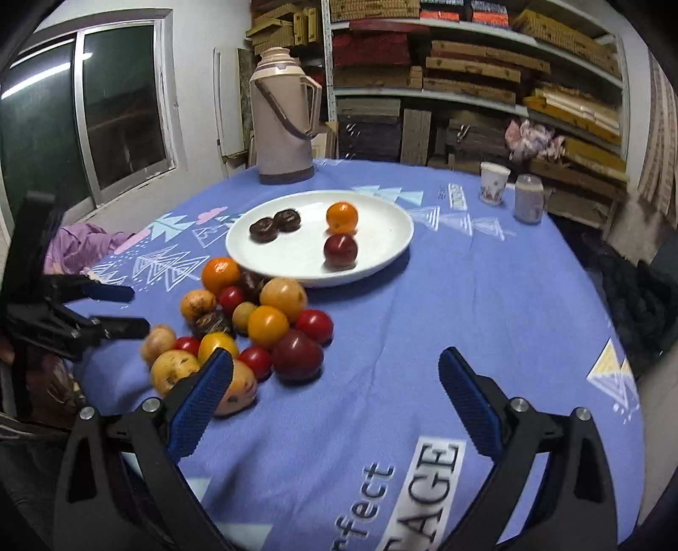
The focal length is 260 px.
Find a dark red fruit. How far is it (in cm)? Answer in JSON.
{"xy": [314, 324], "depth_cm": 21.7}
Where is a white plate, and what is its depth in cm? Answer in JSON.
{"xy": [384, 230], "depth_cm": 37.9}
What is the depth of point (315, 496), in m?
0.12
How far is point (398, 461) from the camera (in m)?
0.14
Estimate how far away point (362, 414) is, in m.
0.17
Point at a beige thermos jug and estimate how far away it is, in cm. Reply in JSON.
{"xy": [286, 129], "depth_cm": 55.1}
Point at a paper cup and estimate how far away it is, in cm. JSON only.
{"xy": [493, 175], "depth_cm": 46.1}
